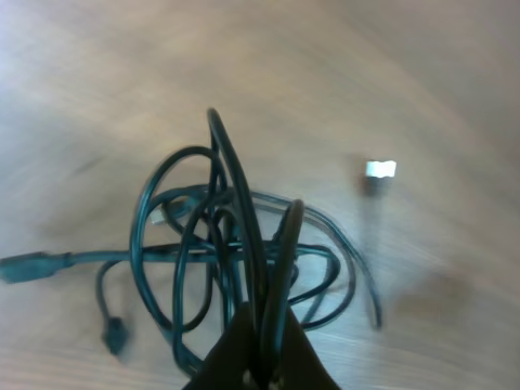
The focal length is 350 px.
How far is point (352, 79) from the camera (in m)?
0.272
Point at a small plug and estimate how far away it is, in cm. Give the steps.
Pixel: (116, 335)
Endpoints: (108, 348), (121, 321)
Size in the image = √((121 − 108)² + (348 − 321)²) = 30 px
Real size ≈ 1.7 cm
Depth = focal length × real size ÷ size in the image = 350 × 1.7 ÷ 30 = 19.8 cm
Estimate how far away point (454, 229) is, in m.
0.348
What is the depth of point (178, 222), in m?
0.214
